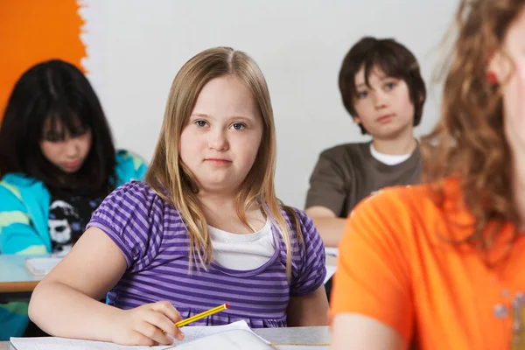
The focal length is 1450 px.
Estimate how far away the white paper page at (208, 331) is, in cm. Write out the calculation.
Endpoints: (174, 342), (250, 328)
True size ≈ 9.3 cm
Apparent size = √((250 − 174)² + (342 − 328)²) = 77 px
Depth = focal length × true size ÷ apparent size = 1450 × 9.3 ÷ 77 = 175.1 cm
